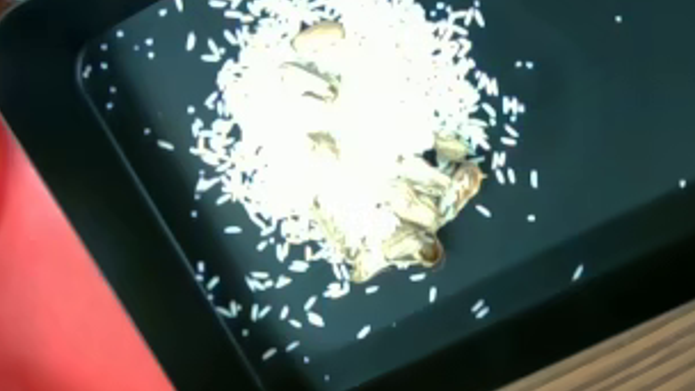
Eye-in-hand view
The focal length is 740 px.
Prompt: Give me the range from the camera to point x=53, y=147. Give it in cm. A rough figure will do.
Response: It's roughly 27 cm from the lens.

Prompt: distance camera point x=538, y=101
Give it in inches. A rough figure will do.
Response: Roughly 11 in.

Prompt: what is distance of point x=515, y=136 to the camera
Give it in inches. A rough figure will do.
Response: 11 in or so.

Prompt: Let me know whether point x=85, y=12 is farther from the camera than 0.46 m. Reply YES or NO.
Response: NO

